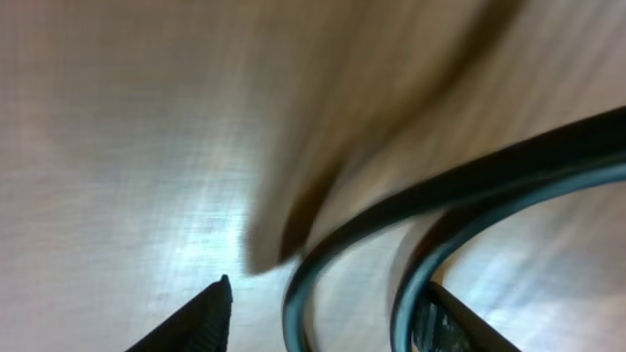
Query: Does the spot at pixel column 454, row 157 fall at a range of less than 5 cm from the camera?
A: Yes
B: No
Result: B
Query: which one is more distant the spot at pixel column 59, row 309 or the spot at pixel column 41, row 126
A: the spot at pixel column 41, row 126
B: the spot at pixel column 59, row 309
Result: B
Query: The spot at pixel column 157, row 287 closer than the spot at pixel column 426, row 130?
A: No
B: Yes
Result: A
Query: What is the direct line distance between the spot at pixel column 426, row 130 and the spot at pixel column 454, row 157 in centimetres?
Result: 0.8 cm
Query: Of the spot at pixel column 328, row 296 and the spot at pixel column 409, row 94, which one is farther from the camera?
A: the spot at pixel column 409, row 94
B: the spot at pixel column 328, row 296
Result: B
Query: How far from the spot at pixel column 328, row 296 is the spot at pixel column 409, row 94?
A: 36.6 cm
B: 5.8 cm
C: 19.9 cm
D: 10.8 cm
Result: B
